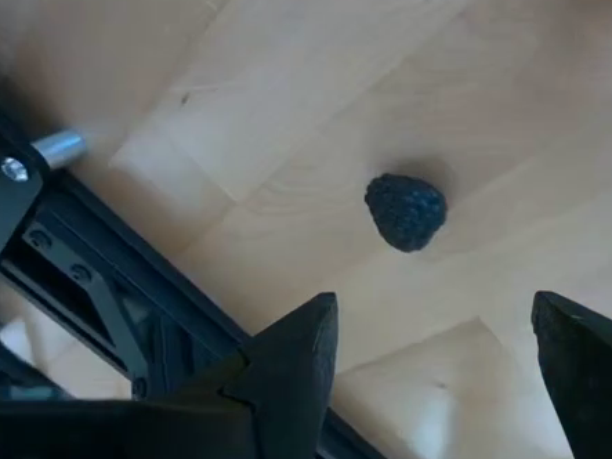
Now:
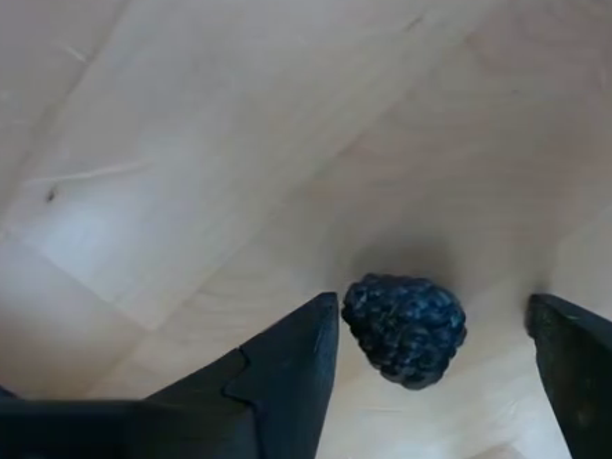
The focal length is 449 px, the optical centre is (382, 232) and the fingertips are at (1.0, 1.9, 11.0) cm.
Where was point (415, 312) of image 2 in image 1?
[411, 198]
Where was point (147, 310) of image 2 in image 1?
[236, 188]
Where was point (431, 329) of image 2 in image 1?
[420, 210]
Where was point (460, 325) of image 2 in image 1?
[443, 212]
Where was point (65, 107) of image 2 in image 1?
[201, 39]
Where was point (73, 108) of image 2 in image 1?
[206, 40]
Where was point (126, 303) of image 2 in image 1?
[223, 181]
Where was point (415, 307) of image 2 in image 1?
[411, 195]
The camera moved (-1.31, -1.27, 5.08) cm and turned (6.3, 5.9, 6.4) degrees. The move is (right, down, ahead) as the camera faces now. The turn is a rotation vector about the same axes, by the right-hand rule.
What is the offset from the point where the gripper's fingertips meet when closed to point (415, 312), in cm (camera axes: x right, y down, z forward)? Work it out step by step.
In image 1: (411, 198)
Lens distortion: small
Corrected for the turn = (411, 198) rotated by (-6.3, -5.9, -6.4) degrees = (364, 247)
Shift in y = 247 - 312 = -65 px
Pixels from centre = 247 - 232 = 15 px
Depth = (focal length · move down - pixels from centre · move ahead) / shift = (449 · (-1.27) - 15 · 5.08) / (-65) = (-570.23 - 76.2) / (-65) = -646.43 / (-65) = 9.9 cm
Right of the camera = (x - centre x) · depth / focal length = (415 - 382) · 9.9 / 449 = 0.7 cm
Down from the camera = (y - centre y) · depth / focal length = (312 - 232) · 9.9 / 449 = 1.8 cm
Offset = (right, down, depth) - fingertips = (0.7, 1.8, 9.9) - (1.0, 1.9, 11.0) = (-0.3, -0.1, -1.1) cm
Would the fingertips close on that exact spot? yes
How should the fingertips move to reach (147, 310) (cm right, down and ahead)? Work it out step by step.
In image 1: (236, 188)
Lens distortion: small
Corrected for the turn = (236, 188) rotated by (-6.3, -5.9, -6.4) degrees = (182, 256)
Shift in y = 256 - 310 = -54 px
Pixels from centre = 256 - 232 = 24 px
Depth = (focal length · move down - pixels from centre · move ahead) / shift = (449 · (-1.27) - 24 · 5.08) / (-54) = (-570.23 - 121.92) / (-54) = -692.15 / (-54) = 12.8 cm
Right of the camera = (x - centre x) · depth / focal length = (147 - 382) · 12.8 / 449 = -6.7 cm
Down from the camera = (y - centre y) · depth / focal length = (310 - 232) · 12.8 / 449 = 2.2 cm
Offset = (right, down, depth) - fingertips = (-6.7, 2.2, 12.8) - (1.0, 1.9, 11.0) = (-7.7, 0.3, 1.8) cm
Would the fingertips close on that exact spot? no
